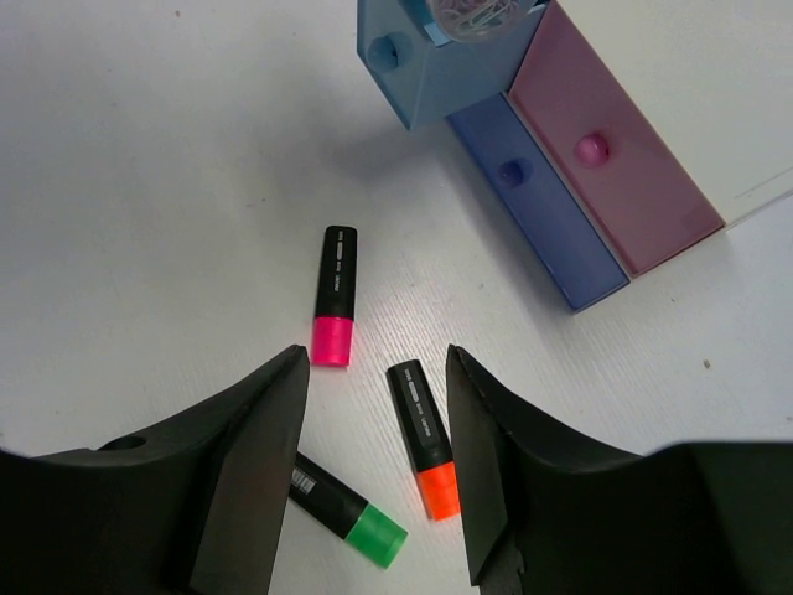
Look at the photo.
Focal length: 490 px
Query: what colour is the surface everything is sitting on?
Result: white
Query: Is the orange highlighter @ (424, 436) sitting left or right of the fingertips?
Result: Measured against the claw, the orange highlighter @ (424, 436) lies right.
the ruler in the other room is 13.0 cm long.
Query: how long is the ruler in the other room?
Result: the ruler in the other room is 13.0 cm long.
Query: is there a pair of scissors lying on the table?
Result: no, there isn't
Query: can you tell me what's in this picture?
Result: a gripper's two black fingers over a white surface with three black markers with coloured ends, next to a small set of coloured drawers and a clear container of paper clips.
